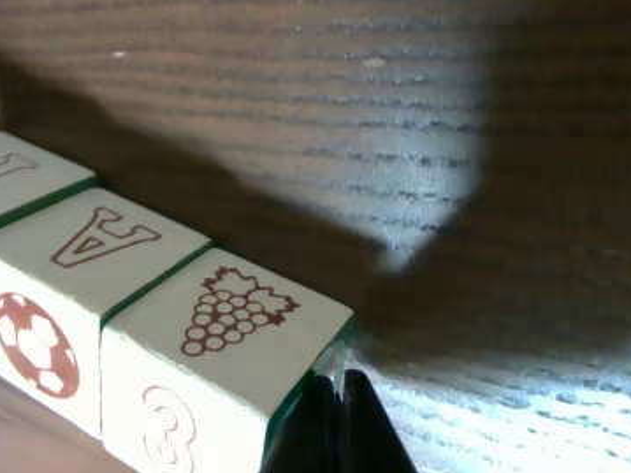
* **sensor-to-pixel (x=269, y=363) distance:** 8.7 centimeters
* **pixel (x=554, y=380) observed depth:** 8.8 centimeters
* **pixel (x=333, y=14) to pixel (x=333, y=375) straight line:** 5.9 centimeters
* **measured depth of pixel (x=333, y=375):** 9.9 centimeters
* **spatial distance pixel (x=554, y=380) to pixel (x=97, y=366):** 7.2 centimeters
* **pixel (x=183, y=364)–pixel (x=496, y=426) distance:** 5.3 centimeters
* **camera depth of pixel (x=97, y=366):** 9.2 centimeters
